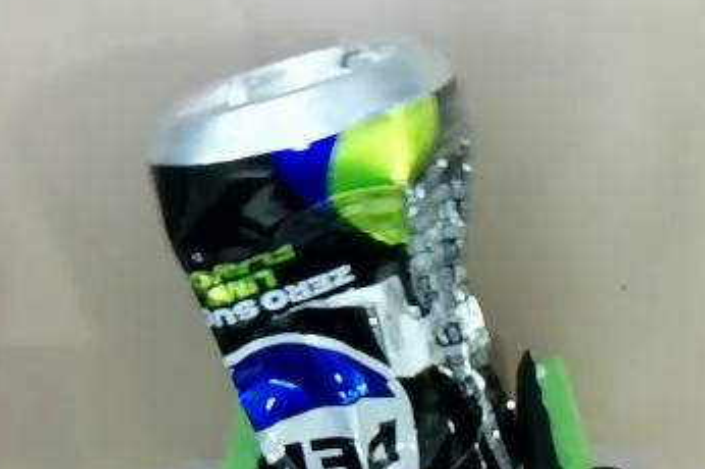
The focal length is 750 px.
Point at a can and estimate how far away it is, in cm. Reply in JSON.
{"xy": [312, 174], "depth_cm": 9.8}
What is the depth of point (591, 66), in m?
0.14
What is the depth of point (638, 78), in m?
0.14
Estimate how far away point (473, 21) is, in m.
0.14
